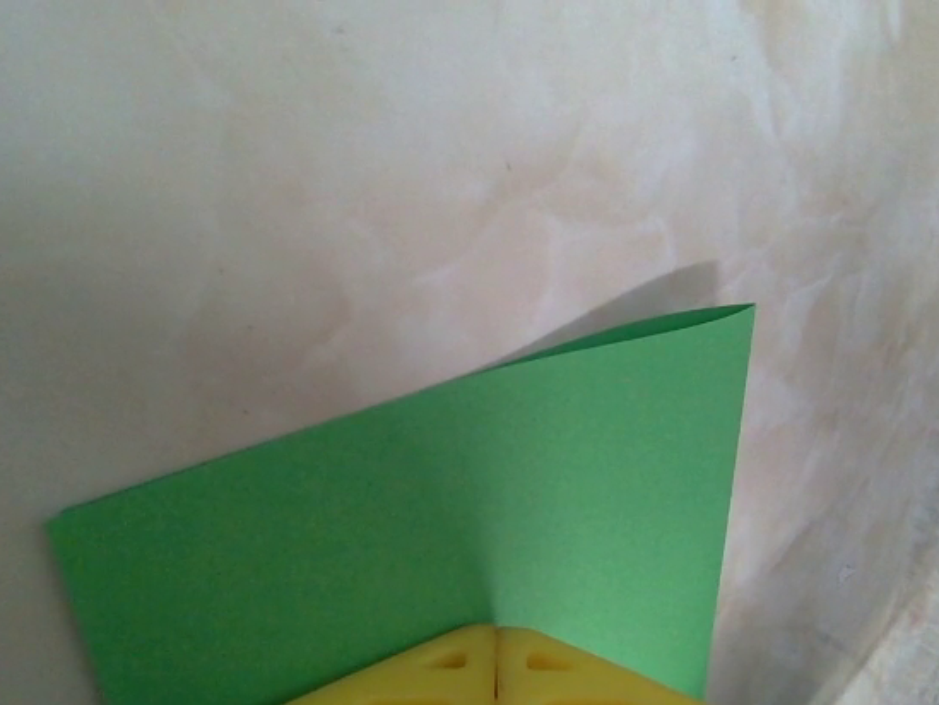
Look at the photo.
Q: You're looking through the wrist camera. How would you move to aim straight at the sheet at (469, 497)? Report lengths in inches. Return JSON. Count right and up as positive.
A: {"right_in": -0.1, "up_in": 1.0}
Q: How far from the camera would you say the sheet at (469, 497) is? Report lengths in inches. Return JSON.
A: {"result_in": 3.3}
